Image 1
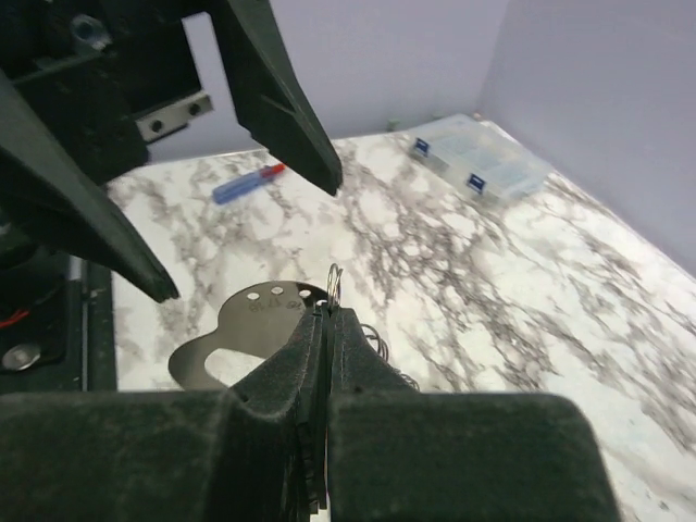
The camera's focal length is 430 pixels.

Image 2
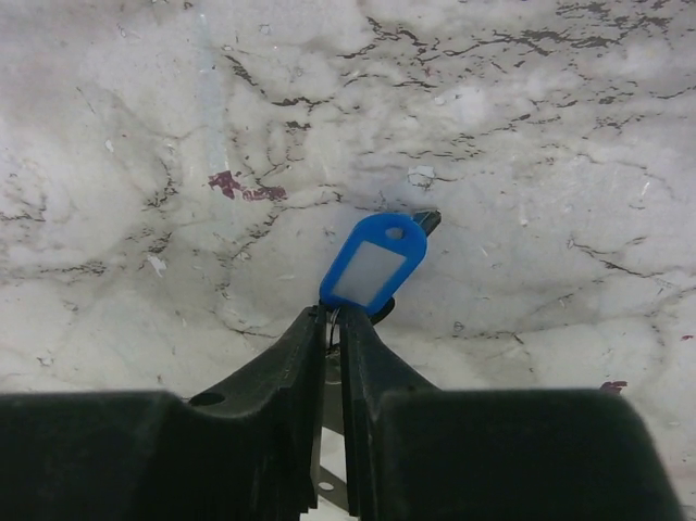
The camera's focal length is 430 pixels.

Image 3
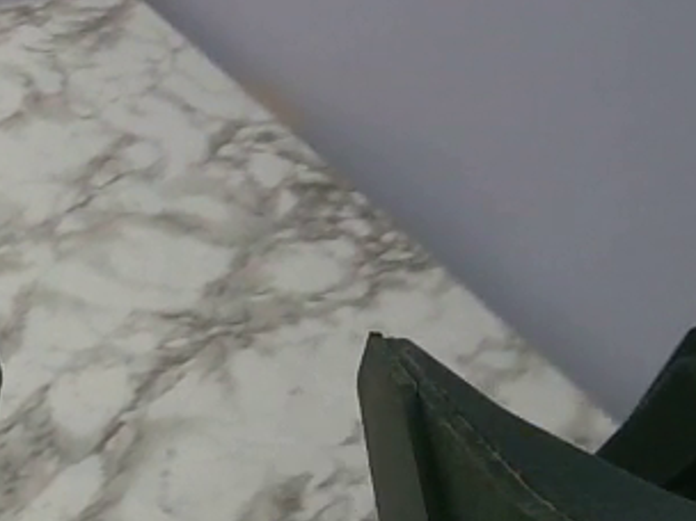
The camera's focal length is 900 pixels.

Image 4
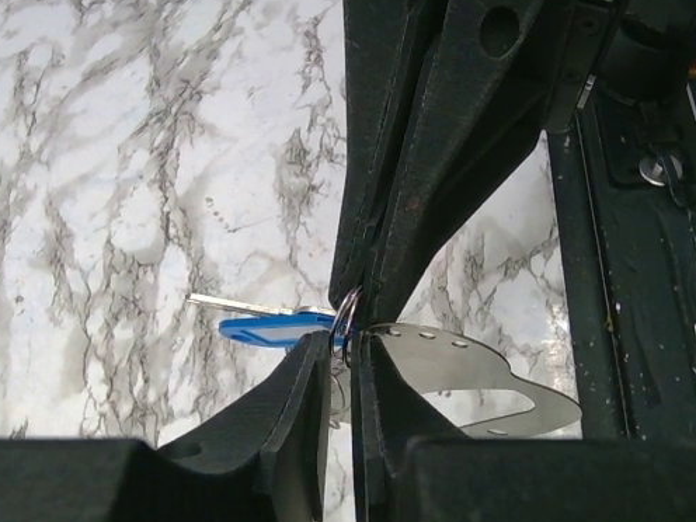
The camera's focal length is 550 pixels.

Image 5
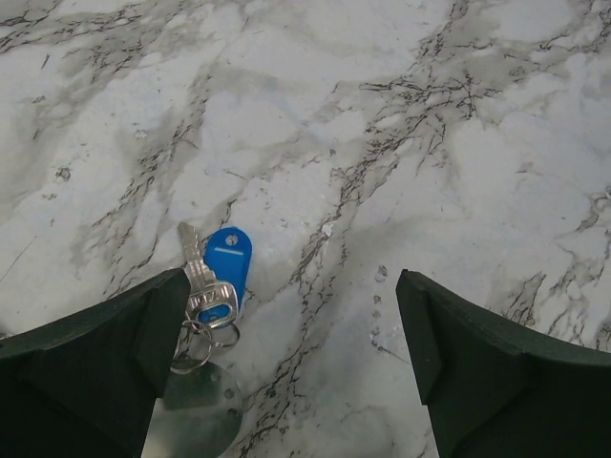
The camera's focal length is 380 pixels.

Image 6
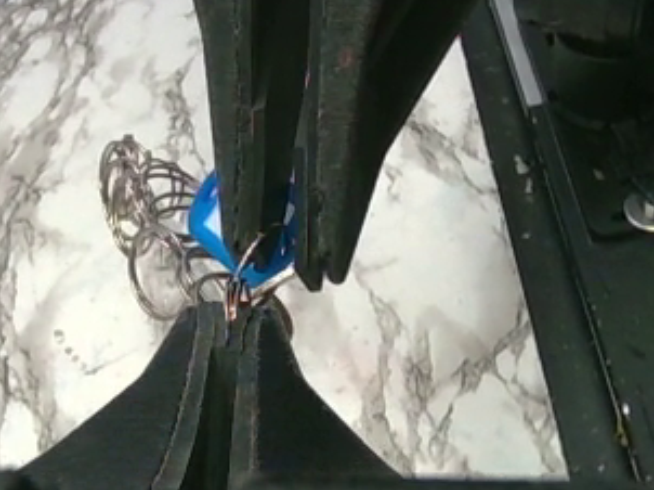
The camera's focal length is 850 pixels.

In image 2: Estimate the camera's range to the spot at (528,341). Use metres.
0.147 m
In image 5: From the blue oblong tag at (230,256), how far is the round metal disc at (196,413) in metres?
0.072 m
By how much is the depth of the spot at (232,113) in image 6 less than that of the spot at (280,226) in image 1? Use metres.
0.430 m
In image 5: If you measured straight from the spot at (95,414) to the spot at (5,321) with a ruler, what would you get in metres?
0.107 m
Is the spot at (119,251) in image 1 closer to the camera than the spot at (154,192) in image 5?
yes
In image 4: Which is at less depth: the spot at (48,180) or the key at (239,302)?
the key at (239,302)
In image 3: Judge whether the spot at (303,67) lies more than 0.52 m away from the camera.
yes
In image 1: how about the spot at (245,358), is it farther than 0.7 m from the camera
no
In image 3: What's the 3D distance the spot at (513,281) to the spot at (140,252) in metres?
0.358 m
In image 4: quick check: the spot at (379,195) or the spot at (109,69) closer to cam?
the spot at (379,195)
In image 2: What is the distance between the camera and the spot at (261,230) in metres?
0.142 m
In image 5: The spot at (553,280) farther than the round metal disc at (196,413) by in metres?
0.053 m
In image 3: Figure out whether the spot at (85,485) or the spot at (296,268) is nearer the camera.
the spot at (85,485)
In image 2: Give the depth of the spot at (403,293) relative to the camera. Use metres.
0.146 m
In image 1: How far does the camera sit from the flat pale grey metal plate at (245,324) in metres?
0.455 m
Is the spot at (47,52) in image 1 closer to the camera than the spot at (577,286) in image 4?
yes
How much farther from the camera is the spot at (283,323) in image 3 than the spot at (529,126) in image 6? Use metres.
0.150 m
